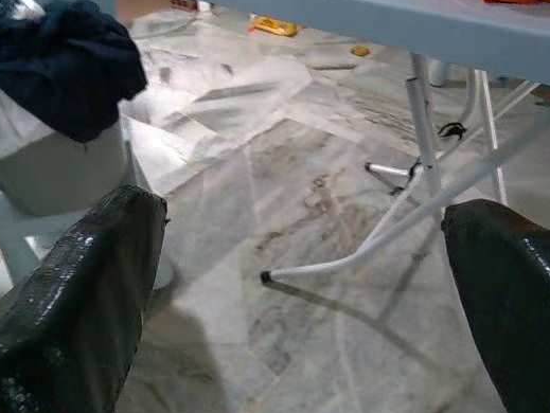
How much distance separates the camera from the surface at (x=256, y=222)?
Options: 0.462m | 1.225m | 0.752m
1.225m

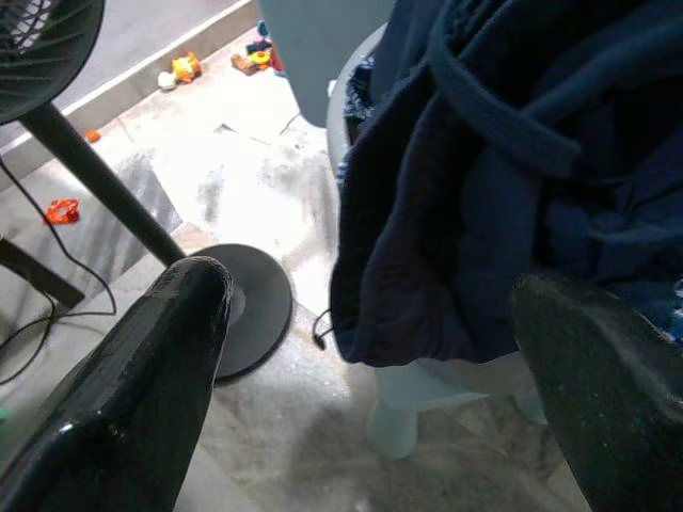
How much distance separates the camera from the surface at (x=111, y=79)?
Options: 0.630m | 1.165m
1.165m

